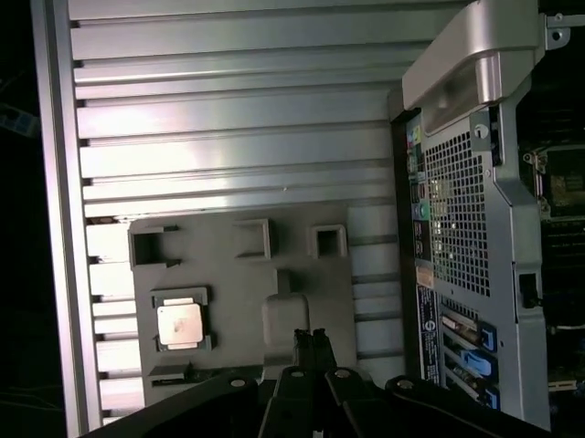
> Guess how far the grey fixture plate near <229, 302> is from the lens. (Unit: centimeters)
36.3 cm
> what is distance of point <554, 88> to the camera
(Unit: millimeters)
351 mm
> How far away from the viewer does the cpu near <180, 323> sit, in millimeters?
348 mm
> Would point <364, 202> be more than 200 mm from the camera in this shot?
Yes
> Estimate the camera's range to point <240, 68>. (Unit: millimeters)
365 mm
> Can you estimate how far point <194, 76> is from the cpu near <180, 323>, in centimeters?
24.7 cm
